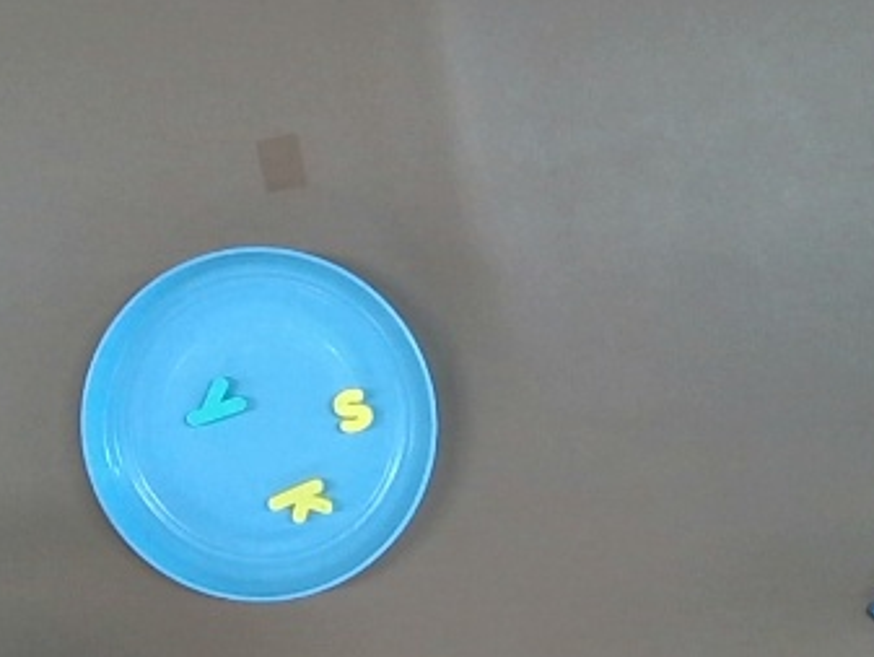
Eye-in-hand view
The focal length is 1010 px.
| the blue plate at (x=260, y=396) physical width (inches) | 7.8 |
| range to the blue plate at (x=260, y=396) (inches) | 22.7 |
